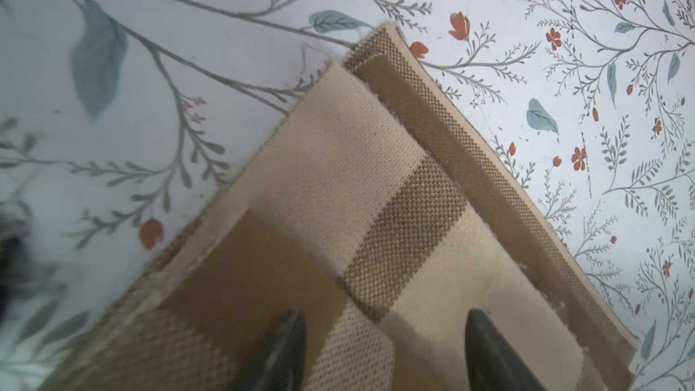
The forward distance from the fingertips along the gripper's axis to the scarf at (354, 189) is 1.9 inches.
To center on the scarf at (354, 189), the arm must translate left.
